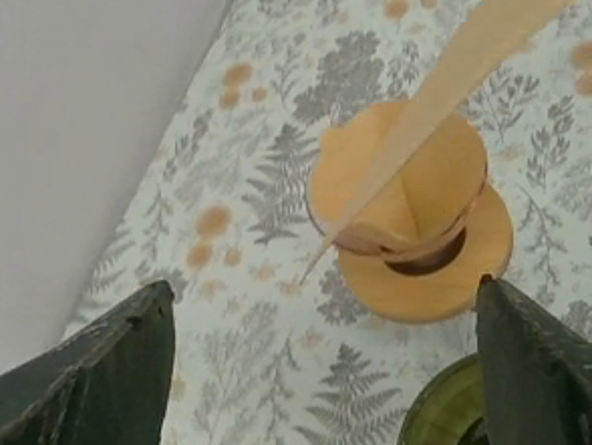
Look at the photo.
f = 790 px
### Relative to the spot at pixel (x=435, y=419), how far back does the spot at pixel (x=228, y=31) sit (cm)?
I'd say 60.1 cm.

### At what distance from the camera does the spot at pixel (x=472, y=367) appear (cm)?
It's roughly 39.9 cm from the lens.

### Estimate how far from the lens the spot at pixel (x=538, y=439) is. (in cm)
Roughly 10.5 cm.

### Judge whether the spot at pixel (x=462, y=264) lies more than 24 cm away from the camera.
Yes.

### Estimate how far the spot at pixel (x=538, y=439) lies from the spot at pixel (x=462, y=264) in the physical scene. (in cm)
About 41.1 cm apart.

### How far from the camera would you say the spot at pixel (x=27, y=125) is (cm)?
Estimated at 77.1 cm.

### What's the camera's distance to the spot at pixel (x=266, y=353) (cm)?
It's roughly 70.4 cm from the lens.

